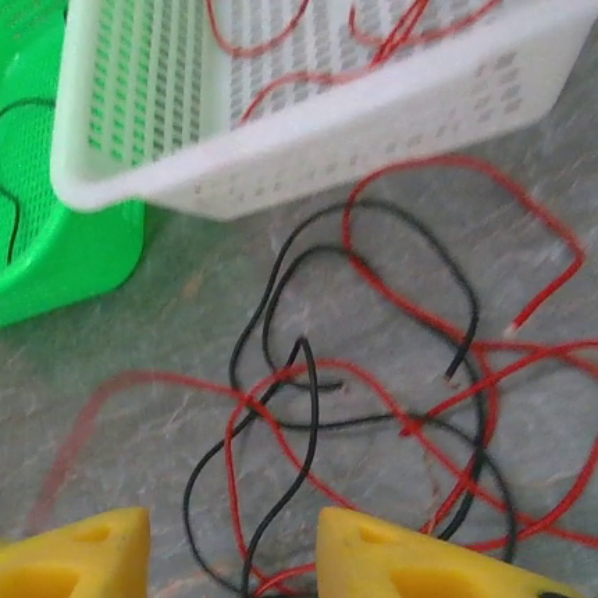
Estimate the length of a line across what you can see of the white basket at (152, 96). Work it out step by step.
Real size ≈ 24.2 cm
Opposite edges: (56, 109), (548, 109)
Apparent size = 548 − 56 = 492 px
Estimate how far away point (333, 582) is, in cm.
8.0
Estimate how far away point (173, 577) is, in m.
0.297
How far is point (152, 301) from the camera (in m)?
0.364
